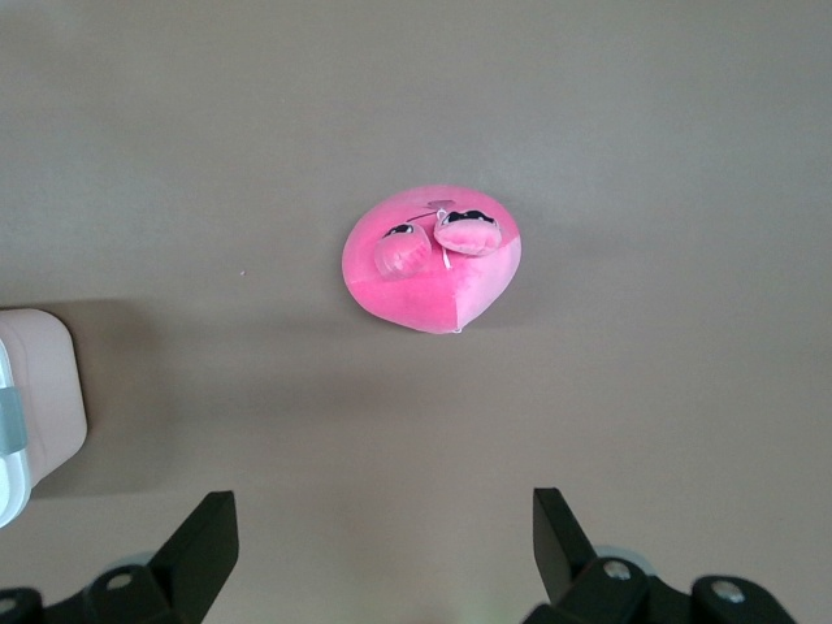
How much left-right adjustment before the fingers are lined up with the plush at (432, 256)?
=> 2.5 centimetres right.
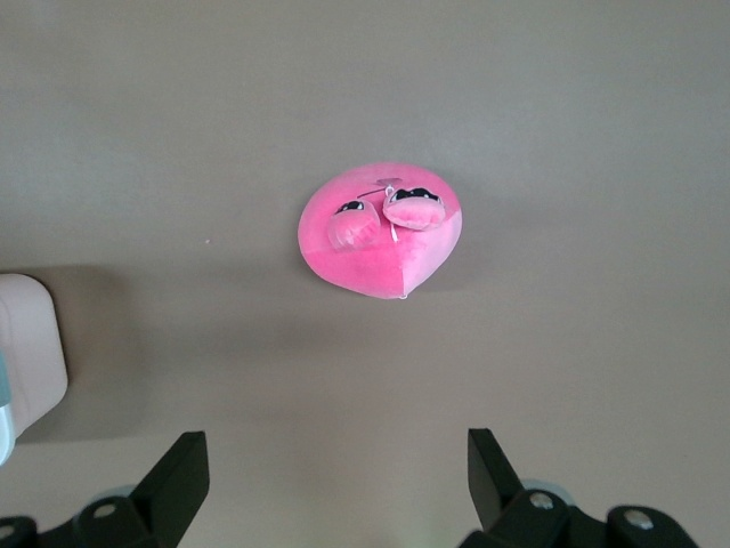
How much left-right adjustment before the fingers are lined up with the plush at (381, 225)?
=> 2.7 centimetres right.
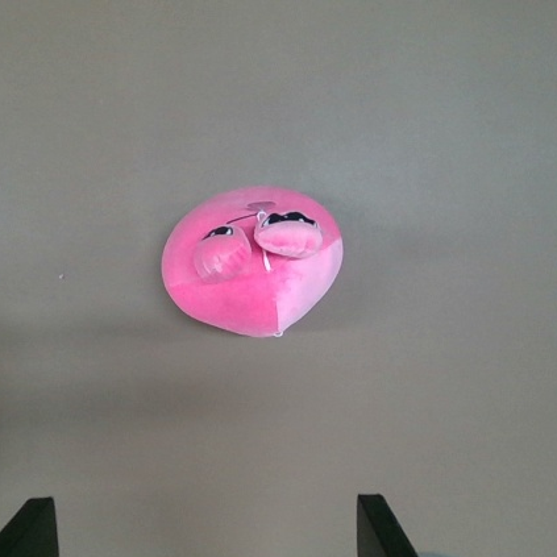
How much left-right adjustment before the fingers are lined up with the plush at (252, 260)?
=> 2.3 centimetres right.
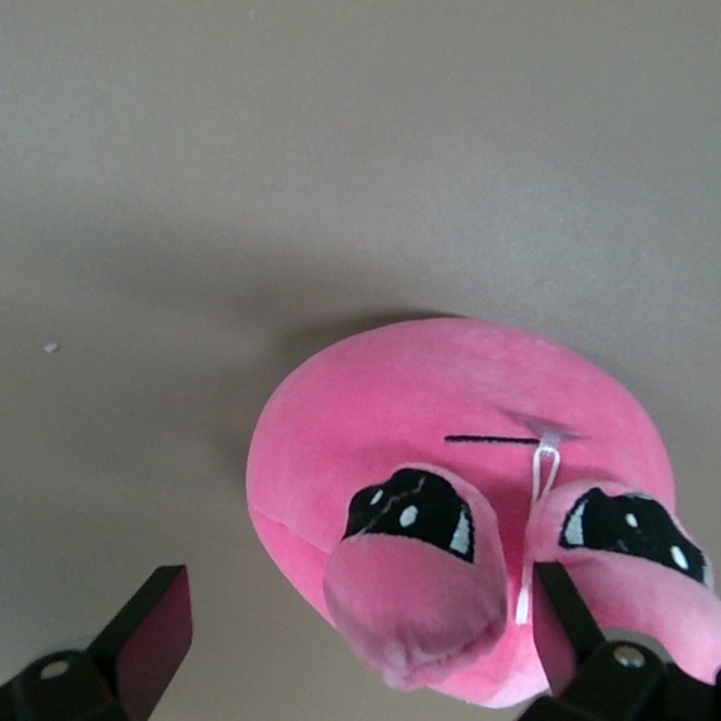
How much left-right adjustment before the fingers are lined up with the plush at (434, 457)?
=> 2.3 centimetres right.
